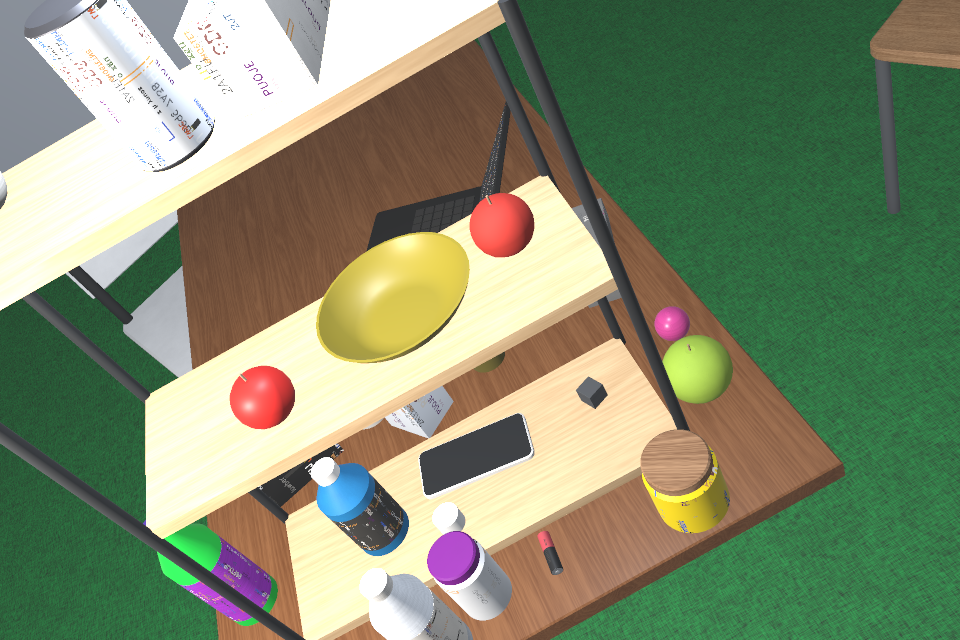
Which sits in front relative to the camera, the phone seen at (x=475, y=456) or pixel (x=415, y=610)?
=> pixel (x=415, y=610)
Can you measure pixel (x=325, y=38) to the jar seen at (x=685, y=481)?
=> 0.533 metres
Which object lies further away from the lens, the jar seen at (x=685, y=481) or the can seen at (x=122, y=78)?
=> the jar
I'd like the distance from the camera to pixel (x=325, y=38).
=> 0.652 metres
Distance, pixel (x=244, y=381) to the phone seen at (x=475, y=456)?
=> 0.360 metres
